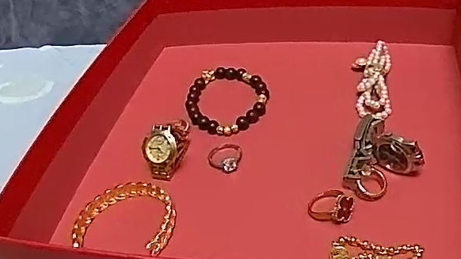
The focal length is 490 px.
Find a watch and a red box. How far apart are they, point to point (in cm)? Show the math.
Watch: at (168, 141), depth ≈ 27.0 cm
Red box: at (458, 212), depth ≈ 23.9 cm
Difference in the image plane ≈ 16.0 cm
Depth difference = 27.0 − 23.9 = 3.1 cm
Distance = √(difference in the image plane² + depth difference²) = √(16.0² + 3.1²) = 16.3 cm
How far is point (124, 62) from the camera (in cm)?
32.7
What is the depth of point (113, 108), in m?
0.32
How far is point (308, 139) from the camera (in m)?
0.29
